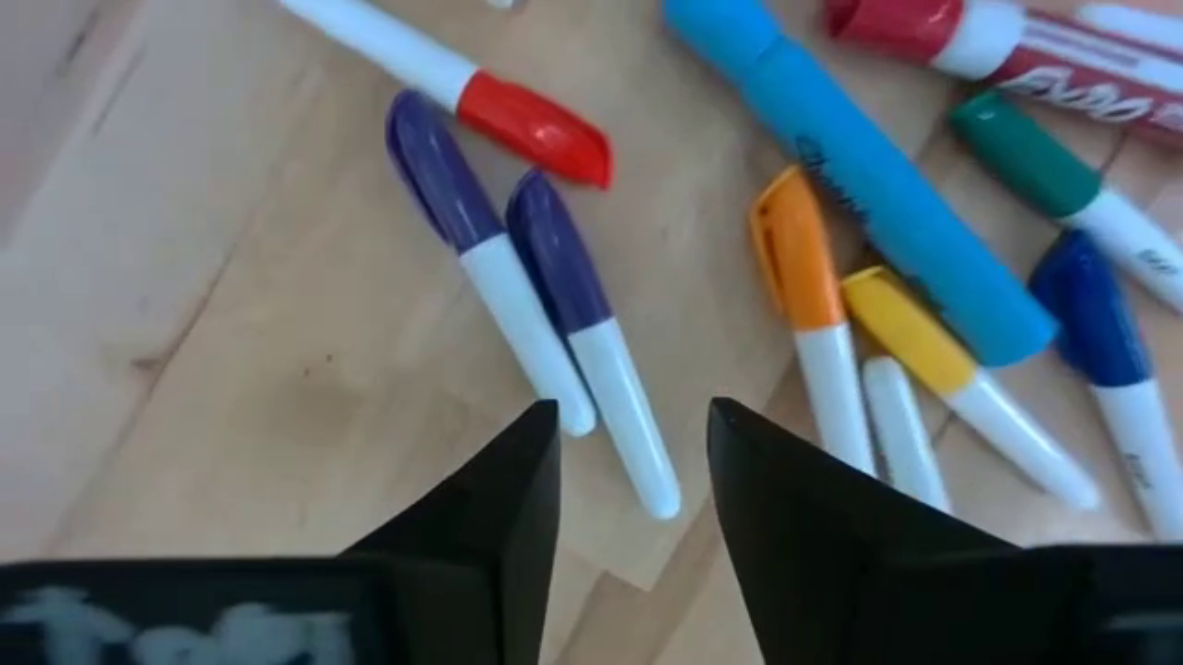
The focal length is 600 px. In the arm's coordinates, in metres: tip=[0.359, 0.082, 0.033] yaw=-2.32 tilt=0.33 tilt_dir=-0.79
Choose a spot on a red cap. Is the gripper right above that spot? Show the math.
Red cap: pixel (511, 113)
Where the gripper would land: (632, 405)
Gap right in the image ~ -0.028 m
Gap up in the image ~ 0.067 m
Image right, in the arm's axes = (cos(yaw), sin(yaw)) = (cos(-2.32), sin(-2.32)) = (-0.681, -0.732)
Image up, in the arm's axes = (-sin(yaw), cos(yaw)) = (0.732, -0.681)
Move = gap right * image right + gap up * image up = -0.028 * (-0.681, -0.732) + 0.067 * (0.732, -0.681) = (0.068, -0.025) m
Goal = tip + move = (0.359, 0.082) + (0.068, -0.025) = (0.427, 0.057) m
Length of the move = sqrt(0.068**2 + (-0.025)**2) = 0.072 m
Lined up (within 0.02 m)? 0.072 >= 0.02, so no
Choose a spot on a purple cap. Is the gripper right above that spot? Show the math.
Purple cap: pixel (420, 145)
Where the gripper would land: (632, 405)
Gap right in the image ~ -0.047 m
Gap up in the image ~ 0.060 m
Image right, in the arm's axes = (cos(yaw), sin(yaw)) = (cos(-2.32), sin(-2.32)) = (-0.681, -0.732)
Image up, in the arm's axes = (-sin(yaw), cos(yaw)) = (0.732, -0.681)
Move = gap right * image right + gap up * image up = -0.047 * (-0.681, -0.732) + 0.060 * (0.732, -0.681) = (0.076, -0.006) m
Goal = tip + move = (0.359, 0.082) + (0.076, -0.006) = (0.435, 0.076) m
Length of the move = sqrt(0.076**2 + (-0.006)**2) = 0.076 m
Lined up (within 0.02 m)? 0.076 >= 0.02, so no
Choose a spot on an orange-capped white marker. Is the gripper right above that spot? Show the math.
Orange-capped white marker: pixel (790, 239)
Where the gripper would land: (632, 405)
Gap right in the image ~ 0.036 m
Gap up in the image ~ 0.039 m
Image right, in the arm's axes = (cos(yaw), sin(yaw)) = (cos(-2.32), sin(-2.32)) = (-0.681, -0.732)
Image up, in the arm's axes = (-sin(yaw), cos(yaw)) = (0.732, -0.681)
Move = gap right * image right + gap up * image up = 0.036 * (-0.681, -0.732) + 0.039 * (0.732, -0.681) = (0.004, -0.053) m
Goal = tip + move = (0.359, 0.082) + (0.004, -0.053) = (0.363, 0.029) m
Length of the move = sqrt(0.004**2 + (-0.053)**2) = 0.053 m
Lined up (within 0.02 m)? 0.053 >= 0.02, so no
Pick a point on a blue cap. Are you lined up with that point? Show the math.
Blue cap: pixel (1074, 283)
Where the gripper would land: (632, 405)
Gap right in the image ~ 0.108 m
Gap up in the image ~ 0.029 m
Image right, in the arm's axes = (cos(yaw), sin(yaw)) = (cos(-2.32), sin(-2.32)) = (-0.681, -0.732)
Image up, in the arm's axes = (-sin(yaw), cos(yaw)) = (0.732, -0.681)
Move = gap right * image right + gap up * image up = 0.108 * (-0.681, -0.732) + 0.029 * (0.732, -0.681) = (-0.052, -0.099) m
Goal = tip + move = (0.359, 0.082) + (-0.052, -0.099) = (0.307, -0.017) m
Length of the move = sqrt((-0.052)**2 + (-0.099)**2) = 0.112 m
Lined up (within 0.02 m)? 0.112 >= 0.02, so no
